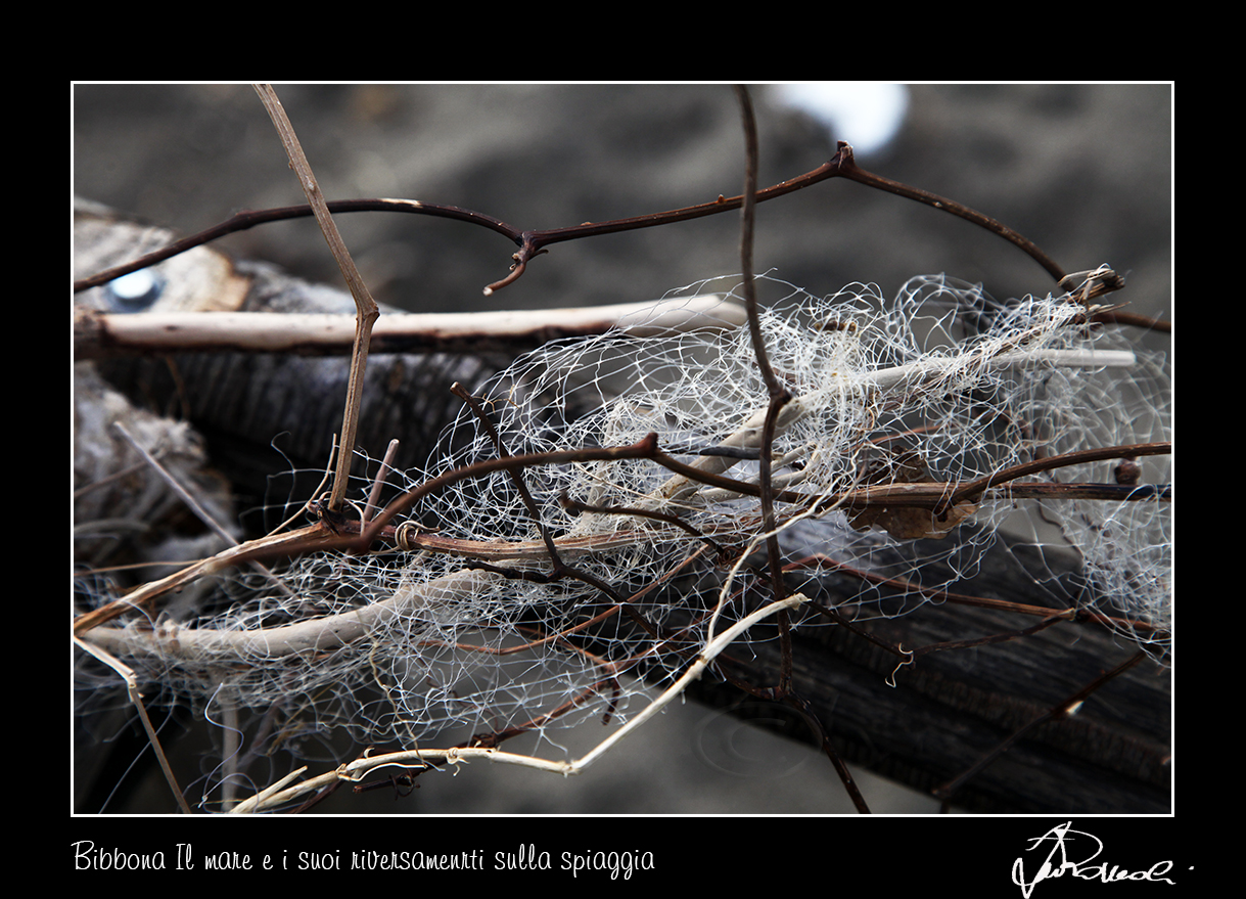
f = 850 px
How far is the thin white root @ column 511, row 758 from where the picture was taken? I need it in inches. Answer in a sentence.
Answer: In this image, the depth of the thin white root @ column 511, row 758 is roughly 9.2 in.
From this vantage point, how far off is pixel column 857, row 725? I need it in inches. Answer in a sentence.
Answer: Along the camera's viewing axis, pixel column 857, row 725 is 14.3 in out.
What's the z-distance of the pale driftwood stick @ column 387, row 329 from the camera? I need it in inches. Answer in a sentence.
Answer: The pale driftwood stick @ column 387, row 329 lies at roughly 14.5 in from the camera.
